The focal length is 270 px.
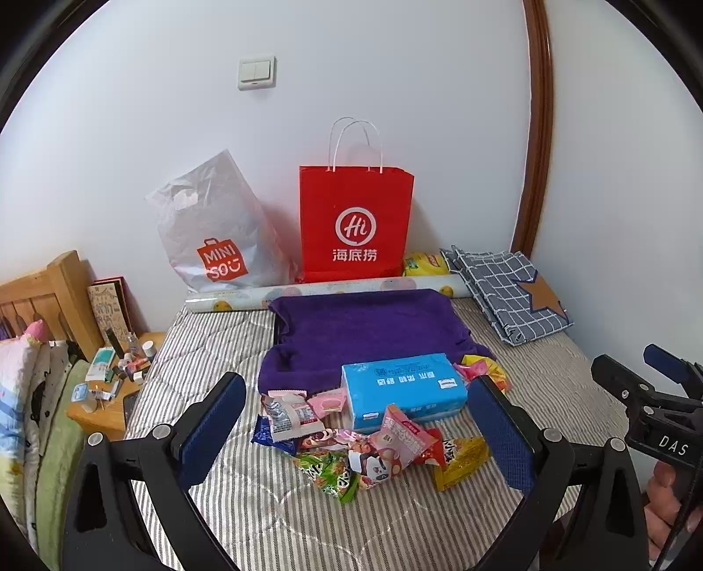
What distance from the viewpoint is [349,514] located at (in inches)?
8.90

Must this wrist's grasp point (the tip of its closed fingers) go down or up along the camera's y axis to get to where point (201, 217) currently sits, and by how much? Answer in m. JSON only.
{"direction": "up", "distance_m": 0.181}

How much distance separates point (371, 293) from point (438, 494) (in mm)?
396

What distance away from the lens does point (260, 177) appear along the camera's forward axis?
565 mm

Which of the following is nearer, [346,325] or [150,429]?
[150,429]

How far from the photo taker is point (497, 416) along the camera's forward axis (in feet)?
0.267

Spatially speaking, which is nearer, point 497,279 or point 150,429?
point 150,429

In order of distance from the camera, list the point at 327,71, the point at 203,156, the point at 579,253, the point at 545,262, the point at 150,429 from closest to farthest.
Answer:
the point at 150,429
the point at 327,71
the point at 203,156
the point at 579,253
the point at 545,262

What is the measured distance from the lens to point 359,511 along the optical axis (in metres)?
0.230

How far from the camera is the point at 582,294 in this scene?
545 millimetres

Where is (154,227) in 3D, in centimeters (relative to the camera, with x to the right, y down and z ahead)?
(-54.1, -19.0, 55.2)

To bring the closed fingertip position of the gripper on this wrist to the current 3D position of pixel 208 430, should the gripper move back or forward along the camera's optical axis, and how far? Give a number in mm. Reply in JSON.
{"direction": "back", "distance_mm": 59}

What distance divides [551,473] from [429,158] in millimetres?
712

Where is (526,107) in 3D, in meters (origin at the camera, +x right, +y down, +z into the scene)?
(0.519, -0.587, 0.548)

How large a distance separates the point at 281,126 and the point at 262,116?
54 mm

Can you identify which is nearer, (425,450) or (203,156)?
(425,450)

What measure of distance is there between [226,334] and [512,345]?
56.4 centimetres

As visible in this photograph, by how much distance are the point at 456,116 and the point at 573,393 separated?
0.700m

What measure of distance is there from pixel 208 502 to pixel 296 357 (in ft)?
0.875

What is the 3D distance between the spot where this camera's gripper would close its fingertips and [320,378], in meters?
0.251

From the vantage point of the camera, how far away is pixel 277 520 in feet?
0.689

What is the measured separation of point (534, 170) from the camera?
0.626 meters

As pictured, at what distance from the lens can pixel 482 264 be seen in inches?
25.65

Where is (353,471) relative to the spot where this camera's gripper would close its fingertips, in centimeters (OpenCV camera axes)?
(-0.4, 15.4, 12.2)

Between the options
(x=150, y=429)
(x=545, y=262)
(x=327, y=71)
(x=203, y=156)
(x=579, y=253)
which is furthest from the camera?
(x=545, y=262)

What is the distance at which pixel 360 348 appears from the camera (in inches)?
17.96

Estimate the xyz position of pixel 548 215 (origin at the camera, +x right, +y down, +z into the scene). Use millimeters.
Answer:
(584, -254, 643)
